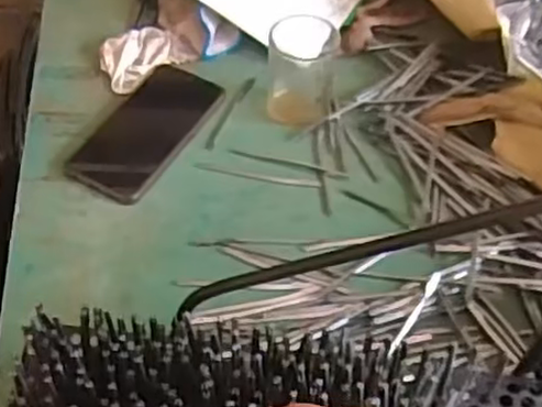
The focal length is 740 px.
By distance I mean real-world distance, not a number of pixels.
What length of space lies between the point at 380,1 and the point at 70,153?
1.200ft

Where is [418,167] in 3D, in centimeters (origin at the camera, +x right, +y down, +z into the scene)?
(12.1, -2.9, 66.7)

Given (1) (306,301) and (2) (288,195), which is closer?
(1) (306,301)

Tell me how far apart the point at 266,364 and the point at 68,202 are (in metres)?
0.287

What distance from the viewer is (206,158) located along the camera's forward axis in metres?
0.651

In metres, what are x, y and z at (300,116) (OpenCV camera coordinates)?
(0.023, -0.079, 0.702)

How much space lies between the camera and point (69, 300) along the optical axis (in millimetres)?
554

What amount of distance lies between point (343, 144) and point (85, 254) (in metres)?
0.252

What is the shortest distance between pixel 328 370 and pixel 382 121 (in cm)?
35.4

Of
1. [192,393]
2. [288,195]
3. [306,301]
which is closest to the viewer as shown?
[192,393]

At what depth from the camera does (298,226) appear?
62.5cm

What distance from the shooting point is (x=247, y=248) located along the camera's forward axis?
60.5 centimetres

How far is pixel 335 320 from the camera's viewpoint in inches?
21.94

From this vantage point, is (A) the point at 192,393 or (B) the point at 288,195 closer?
(A) the point at 192,393

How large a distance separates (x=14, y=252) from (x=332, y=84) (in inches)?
13.34

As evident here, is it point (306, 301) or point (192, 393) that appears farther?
point (306, 301)

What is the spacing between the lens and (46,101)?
68.4 centimetres

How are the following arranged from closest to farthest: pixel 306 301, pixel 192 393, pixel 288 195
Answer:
pixel 192 393
pixel 306 301
pixel 288 195

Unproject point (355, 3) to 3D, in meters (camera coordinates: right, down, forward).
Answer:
(0.080, -0.201, 0.796)

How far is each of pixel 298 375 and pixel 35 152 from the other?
1.186ft

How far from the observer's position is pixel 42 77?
2.312 feet

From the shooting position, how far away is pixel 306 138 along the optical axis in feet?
2.253

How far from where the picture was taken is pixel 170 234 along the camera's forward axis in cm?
60.8
